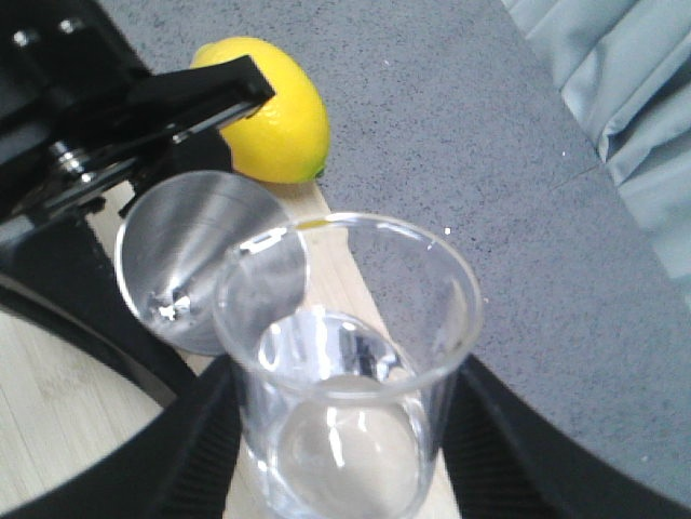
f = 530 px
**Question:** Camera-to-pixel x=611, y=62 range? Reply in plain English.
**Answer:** Looks like 48.6 centimetres.

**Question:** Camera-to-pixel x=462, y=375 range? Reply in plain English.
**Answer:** Looks like 10.3 centimetres.

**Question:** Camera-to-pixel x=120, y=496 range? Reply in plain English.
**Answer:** Looks like 6.6 centimetres.

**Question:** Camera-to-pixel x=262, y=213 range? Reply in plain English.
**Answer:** Looks like 13.8 centimetres.

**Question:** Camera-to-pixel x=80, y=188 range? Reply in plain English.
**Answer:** Looks like 13.5 centimetres.

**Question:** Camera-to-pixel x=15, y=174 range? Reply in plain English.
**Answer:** Looks like 12.6 centimetres.

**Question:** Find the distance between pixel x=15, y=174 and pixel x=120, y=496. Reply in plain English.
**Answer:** Roughly 9.2 centimetres in a straight line.

